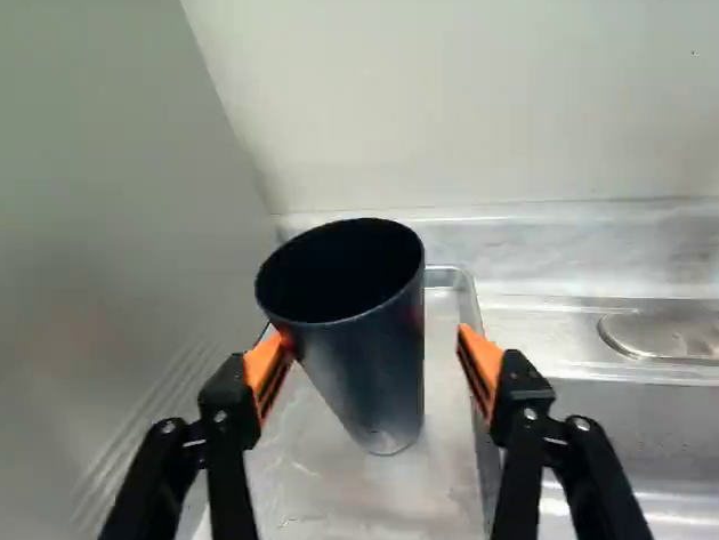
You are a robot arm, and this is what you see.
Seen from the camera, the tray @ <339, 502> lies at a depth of 18.9 cm.
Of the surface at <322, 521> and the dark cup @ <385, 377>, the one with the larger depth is the surface at <322, 521>.
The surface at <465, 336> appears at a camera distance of 16.3 cm.
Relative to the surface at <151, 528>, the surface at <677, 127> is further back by 14.6 cm.
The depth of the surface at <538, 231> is 29.3 cm.
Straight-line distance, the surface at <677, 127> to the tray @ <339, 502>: 42.9 cm.
